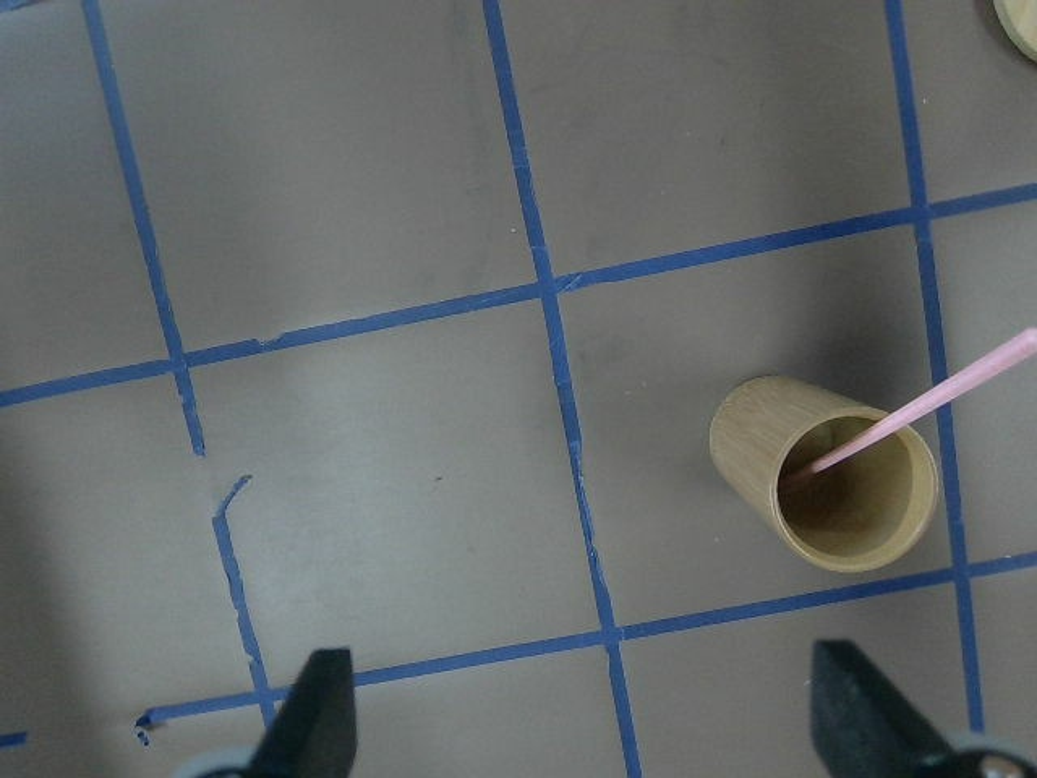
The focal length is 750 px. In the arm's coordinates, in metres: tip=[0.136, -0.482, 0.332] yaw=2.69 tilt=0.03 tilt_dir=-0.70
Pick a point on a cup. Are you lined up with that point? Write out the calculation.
Cup: pixel (862, 511)
Where the gripper would land: (558, 435)
Gap right in the picture ≈ 0.166 m
Gap up in the picture ≈ -0.032 m
Picture right, in the arm's axes = (cos(yaw), sin(yaw)) = (cos(2.69), sin(2.69)) = (-0.900, 0.436)
Picture up, in the arm's axes = (-sin(yaw), cos(yaw)) = (-0.436, -0.900)
Move = gap right × picture right + gap up × picture up = 0.166 × (-0.900, 0.436) + (-0.032) × (-0.436, -0.900) = (-0.135, 0.101) m
Goal = tip + move = (0.136, -0.482) + (-0.135, 0.101) = (0.001, -0.381) m
Length of the move = √((-0.135)² + 0.101²) = 0.169 m
Lined up (within 0.02 m)? 0.169 ≥ 0.02, so no
